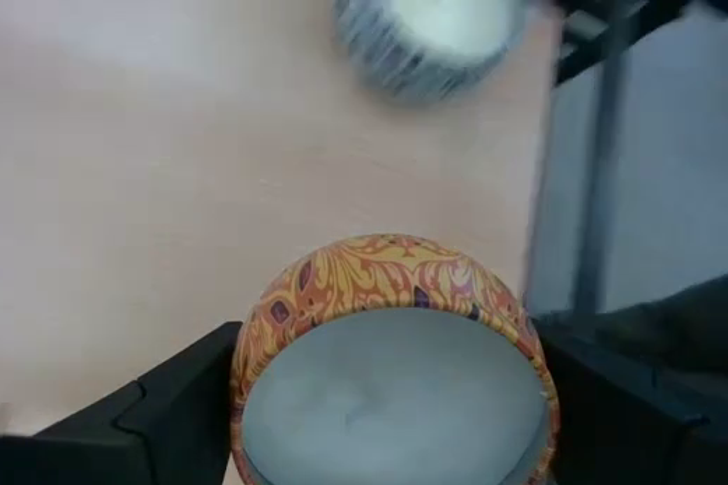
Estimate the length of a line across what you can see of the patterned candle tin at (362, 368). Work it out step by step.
Actual size ≈ 5.5 cm
Opposite edges: (231, 368), (548, 368)
Size in pixels = 548 - 231 = 317 px
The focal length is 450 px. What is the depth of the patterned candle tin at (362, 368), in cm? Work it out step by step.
Distance from the camera = focal length × actual size / size in pixels = 450 × 5.5 / 317 = 7.8 cm
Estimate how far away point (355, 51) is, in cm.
14.7
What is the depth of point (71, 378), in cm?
12.9
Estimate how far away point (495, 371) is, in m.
0.077
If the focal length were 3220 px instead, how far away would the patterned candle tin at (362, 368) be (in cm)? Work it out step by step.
Distance from the camera = focal length × actual size / size in pixels = 3220 × 5.5 / 317 = 55.9 cm
